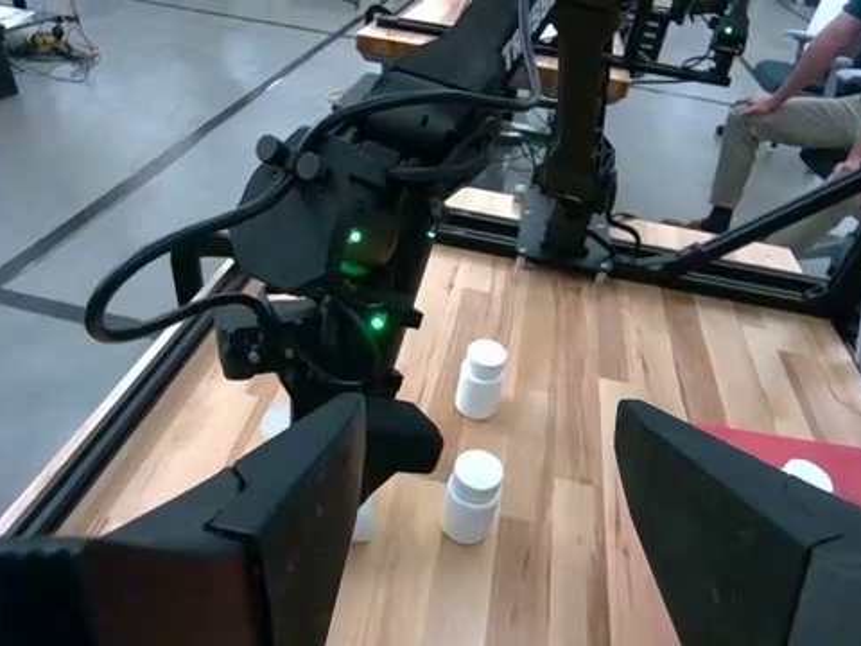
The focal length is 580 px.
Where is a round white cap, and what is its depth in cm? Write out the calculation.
Pixel: (476, 476)
Edge pixels: (478, 451), (478, 503)
Span in pixels = 503 - 451 = 52 px
True span ≈ 3.7 cm
Depth = focal length × true span / span in pixels = 580 × 3.7 / 52 = 41.3 cm
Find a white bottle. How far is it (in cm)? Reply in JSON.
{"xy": [485, 365], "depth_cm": 51.3}
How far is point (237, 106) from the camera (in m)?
3.278
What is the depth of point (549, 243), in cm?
77.2
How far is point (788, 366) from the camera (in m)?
0.677
